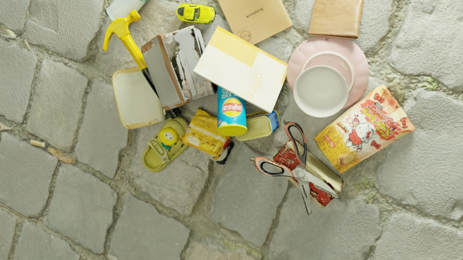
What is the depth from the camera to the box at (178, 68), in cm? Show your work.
Opposite edges: (160, 34), (186, 103)
Physical size across the line of sight ≈ 18.4 cm
Size in pixels = √((186 - 160)² + (103 - 34)²) = 74 px
Focal length ≈ 440 px
Depth = focal length × physical size / size in pixels = 440 × 18.4 / 74 = 109.4 cm
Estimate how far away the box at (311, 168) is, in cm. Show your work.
Opposite edges: (279, 150), (334, 198)
Physical size across the line of sight ≈ 17.5 cm
Size in pixels = √((334 - 279)² + (198 - 150)²) = 73 px
Depth = focal length × physical size / size in pixels = 440 × 17.5 / 73 = 105.5 cm
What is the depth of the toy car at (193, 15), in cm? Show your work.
Opposite edges: (176, 11), (215, 15)
Physical size across the line of sight ≈ 10.1 cm
Size in pixels = √((215 - 176)² + (15 - 11)²) = 39 px
Depth = focal length × physical size / size in pixels = 440 × 10.1 / 39 = 113.9 cm
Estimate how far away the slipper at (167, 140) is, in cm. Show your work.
Opposite edges: (187, 121), (147, 169)
Physical size across the line of sight ≈ 16.8 cm
Size in pixels = √((187 - 147)² + (169 - 121)²) = 62 px
Depth = focal length × physical size / size in pixels = 440 × 16.8 / 62 = 119.2 cm
